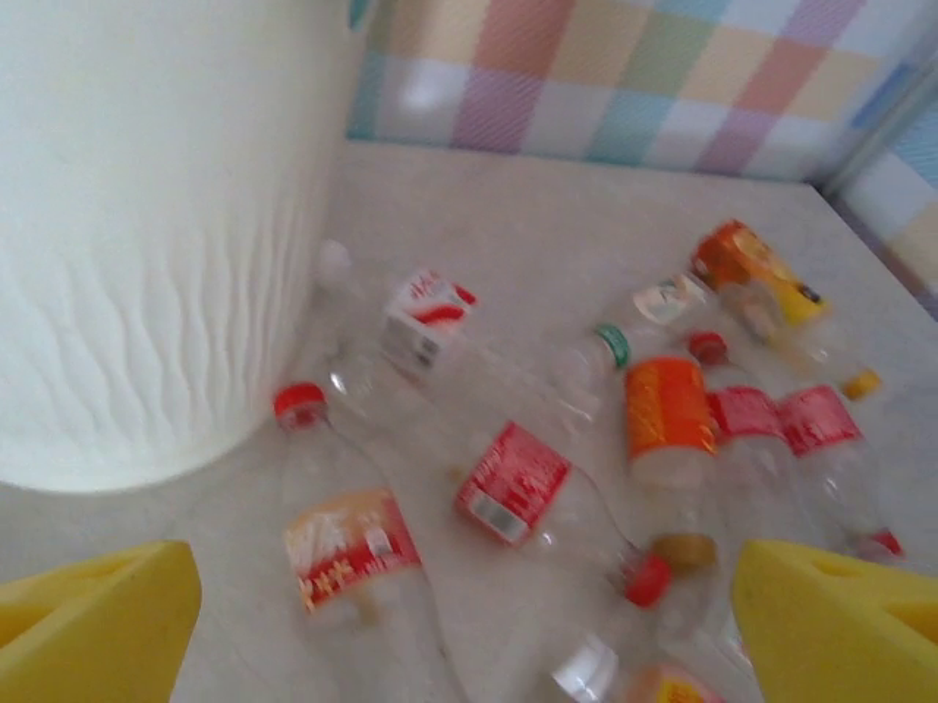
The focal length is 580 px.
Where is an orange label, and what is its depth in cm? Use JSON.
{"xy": [666, 394], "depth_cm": 40.3}
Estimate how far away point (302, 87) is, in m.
0.185
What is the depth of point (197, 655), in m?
0.280
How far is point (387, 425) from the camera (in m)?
0.390
